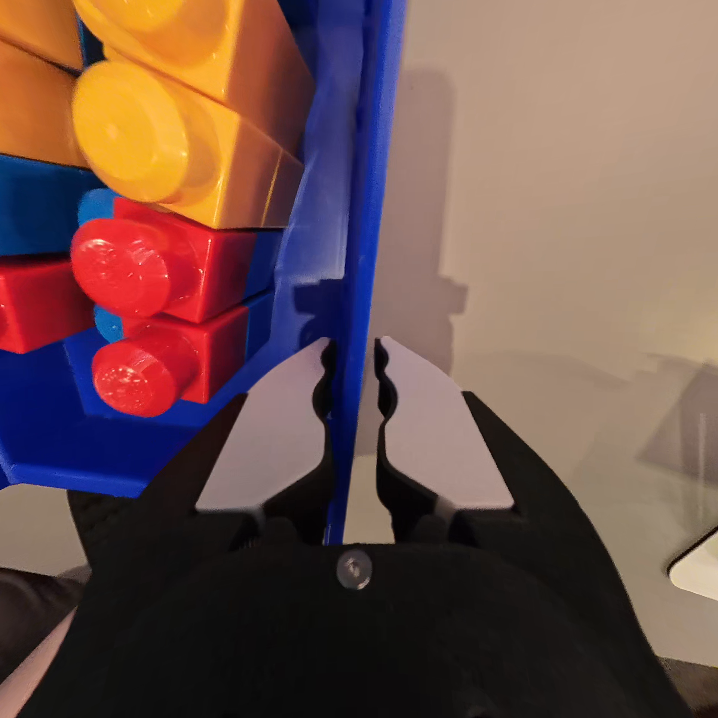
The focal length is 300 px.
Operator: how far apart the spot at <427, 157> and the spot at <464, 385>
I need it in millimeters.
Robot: About 131 mm apart.
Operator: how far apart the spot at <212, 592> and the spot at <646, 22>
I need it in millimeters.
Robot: About 240 mm apart.
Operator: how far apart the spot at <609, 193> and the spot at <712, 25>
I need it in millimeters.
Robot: About 65 mm apart.
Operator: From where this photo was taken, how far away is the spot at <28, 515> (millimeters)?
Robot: Looks like 282 mm.
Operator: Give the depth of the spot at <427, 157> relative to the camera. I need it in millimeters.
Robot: It's about 149 mm away.
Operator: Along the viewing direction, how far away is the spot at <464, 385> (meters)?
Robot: Close to 0.197 m.
